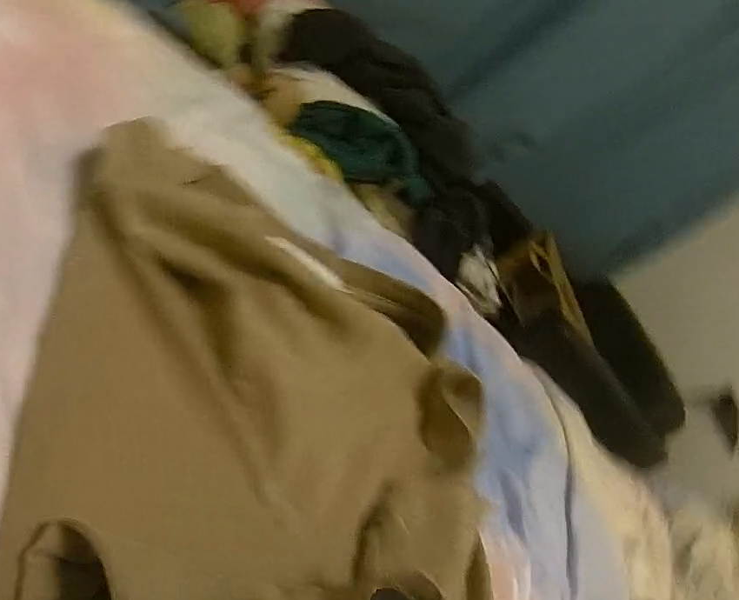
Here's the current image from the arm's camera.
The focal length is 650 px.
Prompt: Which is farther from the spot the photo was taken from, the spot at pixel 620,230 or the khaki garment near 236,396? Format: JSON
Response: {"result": "spot at pixel 620,230"}

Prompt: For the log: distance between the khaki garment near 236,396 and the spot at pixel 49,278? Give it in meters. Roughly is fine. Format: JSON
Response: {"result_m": 0.08}

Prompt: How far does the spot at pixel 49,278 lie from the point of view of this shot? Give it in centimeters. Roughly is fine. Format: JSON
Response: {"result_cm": 22}

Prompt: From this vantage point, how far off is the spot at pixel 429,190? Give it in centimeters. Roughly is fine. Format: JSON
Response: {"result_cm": 128}

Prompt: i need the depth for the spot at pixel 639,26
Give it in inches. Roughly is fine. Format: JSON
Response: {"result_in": 59}

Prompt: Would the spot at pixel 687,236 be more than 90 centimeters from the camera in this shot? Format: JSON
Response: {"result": true}

